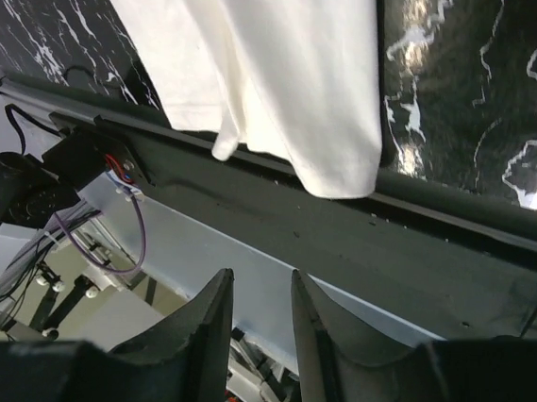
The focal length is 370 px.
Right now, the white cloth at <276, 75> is 111 mm from the gripper tips.
